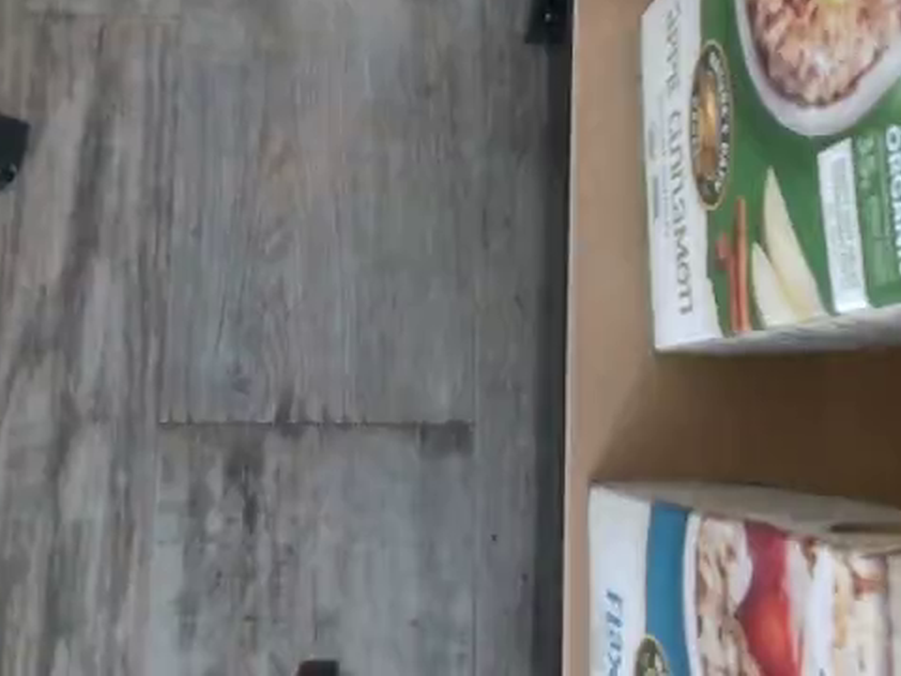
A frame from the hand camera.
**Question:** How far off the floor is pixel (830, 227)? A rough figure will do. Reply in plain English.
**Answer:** Its height is 0.24 metres.

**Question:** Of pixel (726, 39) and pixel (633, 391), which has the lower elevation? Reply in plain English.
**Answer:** Pixel (633, 391) is lower.

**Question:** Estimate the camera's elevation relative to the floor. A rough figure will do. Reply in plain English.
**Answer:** It's 0.49 metres up.

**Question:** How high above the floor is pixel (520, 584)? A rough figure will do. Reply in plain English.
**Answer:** It's 0.00 metres up.

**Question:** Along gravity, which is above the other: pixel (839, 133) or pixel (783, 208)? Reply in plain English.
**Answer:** It's pixel (839, 133).

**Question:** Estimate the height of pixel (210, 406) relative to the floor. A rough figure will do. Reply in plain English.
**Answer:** Its height is 0.00 metres.

